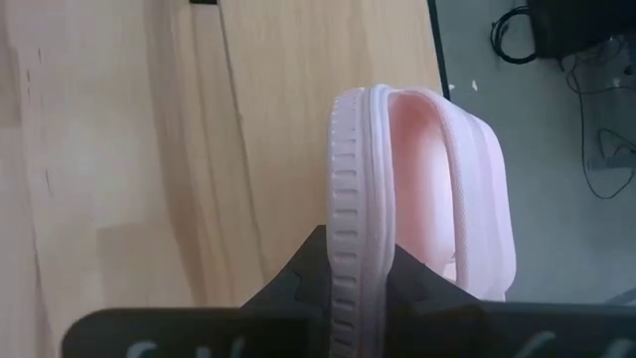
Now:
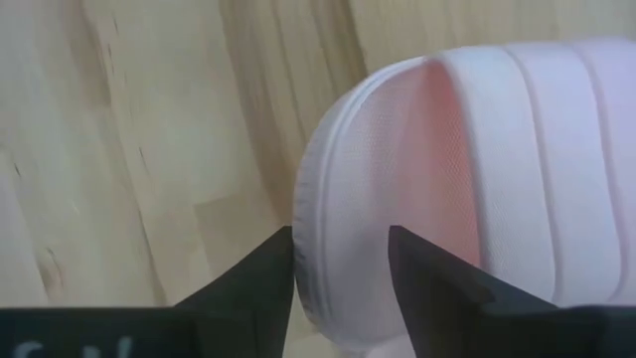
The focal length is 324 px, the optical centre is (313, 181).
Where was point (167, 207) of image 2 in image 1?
[68, 228]
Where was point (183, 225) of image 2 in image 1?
[82, 246]
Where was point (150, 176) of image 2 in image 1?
[54, 197]
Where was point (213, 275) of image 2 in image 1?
[106, 296]
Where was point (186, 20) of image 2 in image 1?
[114, 61]
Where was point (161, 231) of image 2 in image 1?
[57, 251]
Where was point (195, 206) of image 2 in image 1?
[98, 229]
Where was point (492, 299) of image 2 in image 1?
on the gripper
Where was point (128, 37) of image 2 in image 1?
[52, 66]
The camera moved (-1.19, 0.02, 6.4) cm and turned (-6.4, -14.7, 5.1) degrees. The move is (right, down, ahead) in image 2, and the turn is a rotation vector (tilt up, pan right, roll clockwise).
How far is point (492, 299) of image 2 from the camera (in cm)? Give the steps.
Match in image 1: it moves with the camera, so can't triangulate
Depth ≈ 6.0 cm
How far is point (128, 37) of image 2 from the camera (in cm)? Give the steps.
Match in image 1: (52, 66)
Lens distortion: small
With the camera's turn undone = (52, 66) rotated by (6.4, 14.7, -5.1) degrees = (152, 63)
Parallax in y = 63 − 37 = 26 px
Pixels from centre = 63 − 181 = -118 px
Depth = (focal length × move down − pixels from centre × move ahead) ÷ parallax = (324 × 0.02 − (-118) × 6.4) ÷ 26 = (6.48 − (-755.2)) ÷ 26 = 761.68 ÷ 26 = 29.3 cm
